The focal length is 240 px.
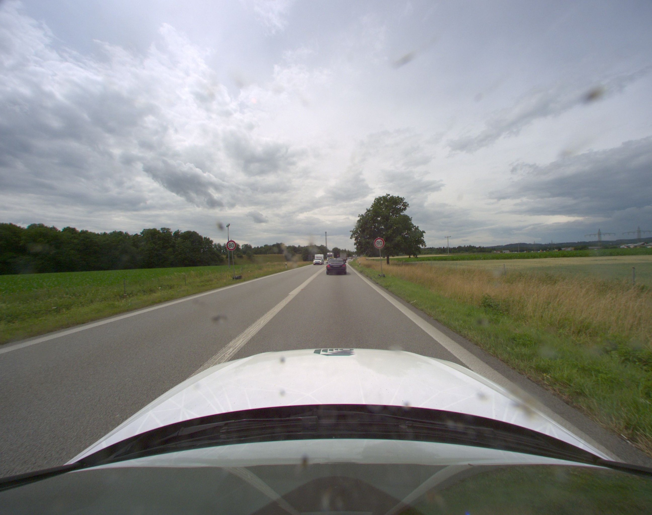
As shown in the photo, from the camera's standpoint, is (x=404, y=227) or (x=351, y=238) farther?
(x=351, y=238)

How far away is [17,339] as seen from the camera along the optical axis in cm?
486

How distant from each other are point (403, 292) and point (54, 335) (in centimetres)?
992

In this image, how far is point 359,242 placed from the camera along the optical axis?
40.3 m

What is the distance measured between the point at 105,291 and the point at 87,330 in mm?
11756

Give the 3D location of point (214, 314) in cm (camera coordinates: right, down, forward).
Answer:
(-328, 162, 689)

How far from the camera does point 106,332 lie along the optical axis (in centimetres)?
529

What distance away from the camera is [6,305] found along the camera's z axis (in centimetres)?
1002

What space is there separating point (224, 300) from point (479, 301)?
9.03m

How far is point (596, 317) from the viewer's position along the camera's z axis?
5.26 m

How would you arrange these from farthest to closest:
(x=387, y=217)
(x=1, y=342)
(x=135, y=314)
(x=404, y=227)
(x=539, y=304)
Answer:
(x=387, y=217)
(x=404, y=227)
(x=135, y=314)
(x=539, y=304)
(x=1, y=342)

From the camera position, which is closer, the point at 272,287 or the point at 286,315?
the point at 286,315

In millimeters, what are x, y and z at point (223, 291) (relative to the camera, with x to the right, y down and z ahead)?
(-5108, 1673, 11695)

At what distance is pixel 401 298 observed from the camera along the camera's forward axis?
8.71 m

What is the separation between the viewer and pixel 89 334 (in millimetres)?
5104

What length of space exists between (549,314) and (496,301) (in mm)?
1699

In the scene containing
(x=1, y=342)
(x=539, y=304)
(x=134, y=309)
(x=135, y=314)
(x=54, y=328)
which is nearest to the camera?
(x=1, y=342)

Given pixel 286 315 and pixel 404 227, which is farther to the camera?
pixel 404 227

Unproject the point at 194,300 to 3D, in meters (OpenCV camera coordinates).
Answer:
(-5.11, 1.66, 9.16)

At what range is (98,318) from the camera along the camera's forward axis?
6.54 meters

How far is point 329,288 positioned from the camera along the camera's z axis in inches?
472

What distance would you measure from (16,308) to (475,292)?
56.6ft

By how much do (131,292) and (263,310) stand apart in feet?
39.1
